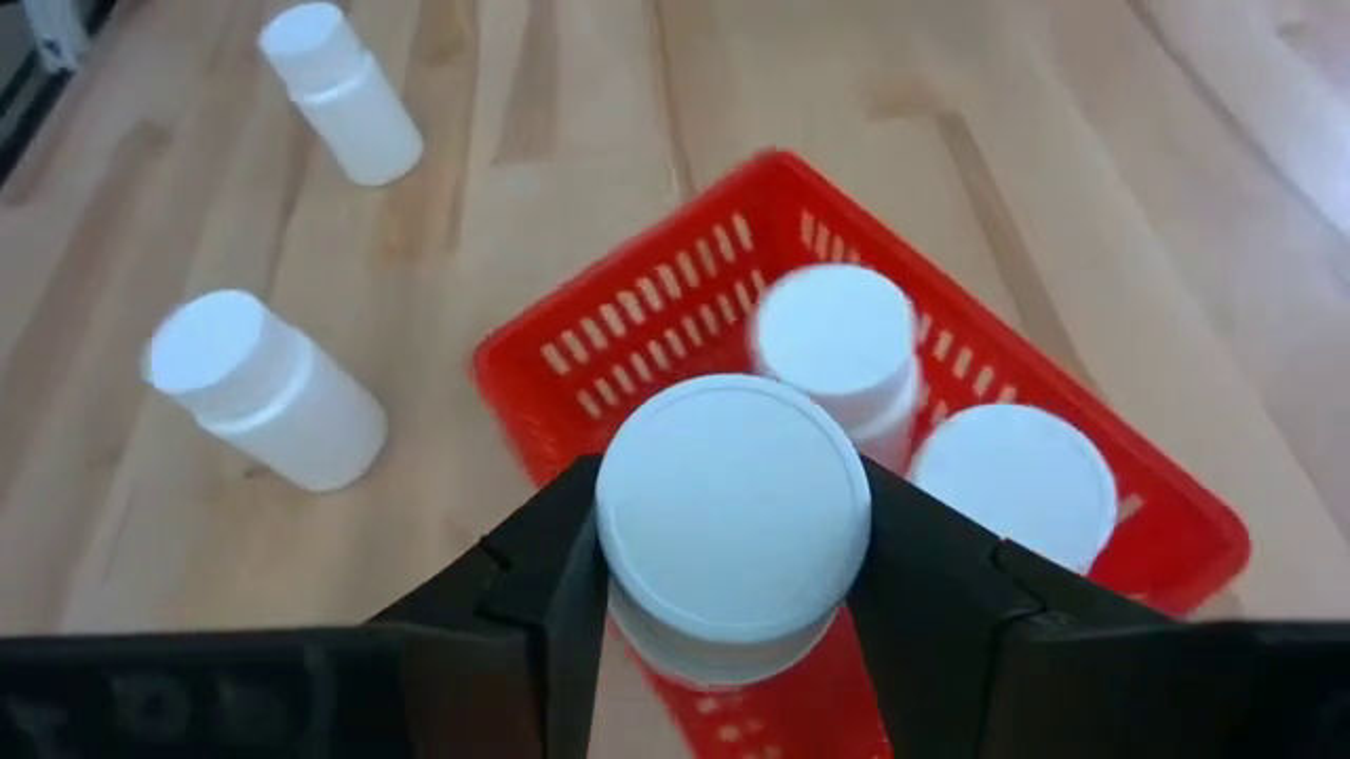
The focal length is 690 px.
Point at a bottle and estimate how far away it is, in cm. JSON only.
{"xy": [340, 91], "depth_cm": 28.5}
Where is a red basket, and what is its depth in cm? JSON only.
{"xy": [635, 329], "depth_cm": 21.9}
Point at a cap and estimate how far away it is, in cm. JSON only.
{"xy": [1009, 464], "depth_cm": 13.6}
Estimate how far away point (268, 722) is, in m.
0.034
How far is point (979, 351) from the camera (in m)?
0.172
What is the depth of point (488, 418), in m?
0.249
